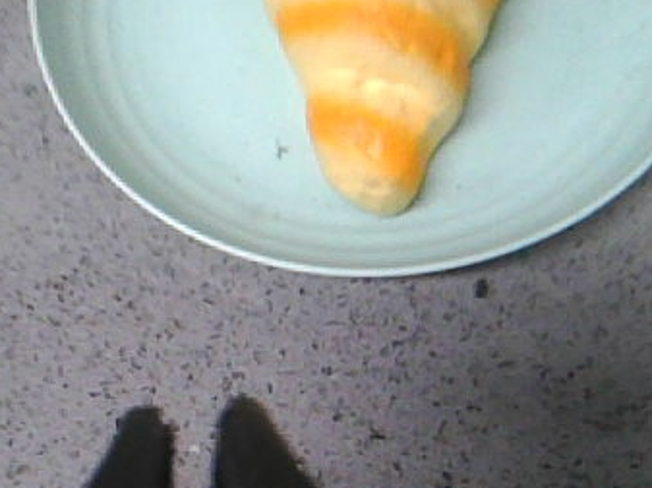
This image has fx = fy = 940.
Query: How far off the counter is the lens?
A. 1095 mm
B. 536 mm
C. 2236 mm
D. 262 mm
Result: D
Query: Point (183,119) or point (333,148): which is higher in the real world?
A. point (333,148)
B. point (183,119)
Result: A
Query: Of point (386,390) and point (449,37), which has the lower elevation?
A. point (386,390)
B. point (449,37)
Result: A
